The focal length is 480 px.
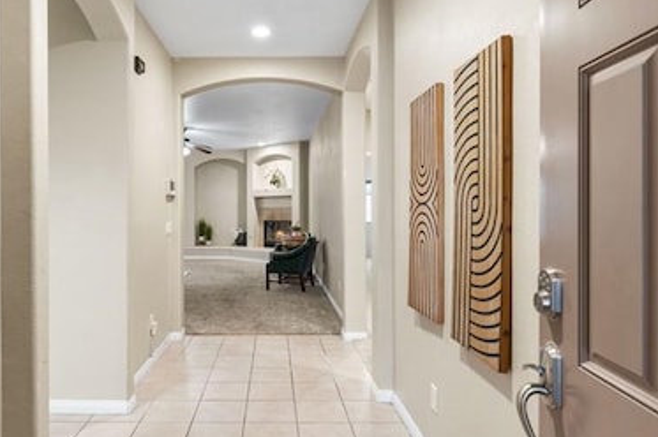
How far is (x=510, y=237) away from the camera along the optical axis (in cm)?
166

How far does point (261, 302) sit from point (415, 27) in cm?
465

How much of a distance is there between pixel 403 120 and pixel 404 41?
0.47 m

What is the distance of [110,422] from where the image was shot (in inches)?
110

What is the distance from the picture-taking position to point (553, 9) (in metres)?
1.08

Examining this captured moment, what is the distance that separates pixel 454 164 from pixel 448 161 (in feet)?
0.35

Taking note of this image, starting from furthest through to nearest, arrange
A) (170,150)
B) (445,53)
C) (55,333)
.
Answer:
(170,150)
(55,333)
(445,53)

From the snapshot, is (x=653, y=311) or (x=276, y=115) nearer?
(x=653, y=311)

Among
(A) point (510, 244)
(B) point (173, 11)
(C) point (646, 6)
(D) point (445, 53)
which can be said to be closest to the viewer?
(C) point (646, 6)

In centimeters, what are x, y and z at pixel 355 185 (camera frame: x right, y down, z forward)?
(22, -33, 478)

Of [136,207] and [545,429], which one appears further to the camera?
[136,207]

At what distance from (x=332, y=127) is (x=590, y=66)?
18.8 ft

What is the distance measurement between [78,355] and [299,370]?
1.72m

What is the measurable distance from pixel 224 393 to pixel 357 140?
2695 millimetres

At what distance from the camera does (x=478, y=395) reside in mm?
1931

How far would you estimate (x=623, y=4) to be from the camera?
860mm

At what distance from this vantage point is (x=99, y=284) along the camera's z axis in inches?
111

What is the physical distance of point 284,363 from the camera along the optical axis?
4.05 meters

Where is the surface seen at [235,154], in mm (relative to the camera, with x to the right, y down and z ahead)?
(-2721, -1838, 13184)

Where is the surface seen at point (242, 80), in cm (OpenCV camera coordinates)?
(-88, -138, 461)

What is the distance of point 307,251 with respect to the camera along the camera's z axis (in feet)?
24.9

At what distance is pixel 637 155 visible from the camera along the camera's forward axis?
2.76 ft

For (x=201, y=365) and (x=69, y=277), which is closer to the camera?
(x=69, y=277)
